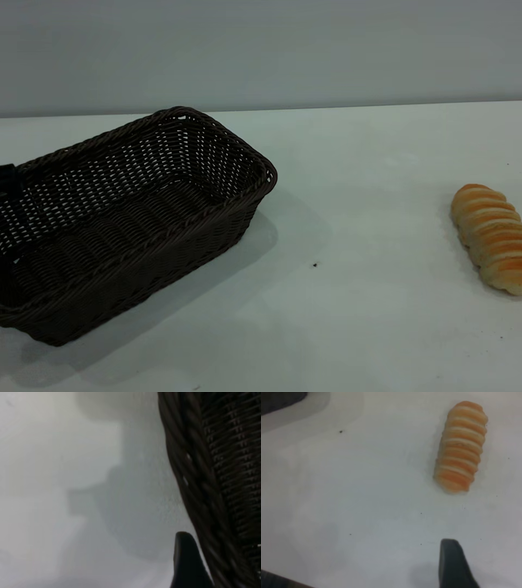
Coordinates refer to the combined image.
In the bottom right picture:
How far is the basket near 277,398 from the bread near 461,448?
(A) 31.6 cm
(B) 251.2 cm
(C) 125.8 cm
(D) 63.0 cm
A

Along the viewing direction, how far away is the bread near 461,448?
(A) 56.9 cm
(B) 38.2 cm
B

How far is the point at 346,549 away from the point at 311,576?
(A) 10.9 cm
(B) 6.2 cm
B

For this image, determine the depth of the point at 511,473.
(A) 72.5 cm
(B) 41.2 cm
B

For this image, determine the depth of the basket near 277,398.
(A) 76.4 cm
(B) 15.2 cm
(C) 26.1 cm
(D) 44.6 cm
D

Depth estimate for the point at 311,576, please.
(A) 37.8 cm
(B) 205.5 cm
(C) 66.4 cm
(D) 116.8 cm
A

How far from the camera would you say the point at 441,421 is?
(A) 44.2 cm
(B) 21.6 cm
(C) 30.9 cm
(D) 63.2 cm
A

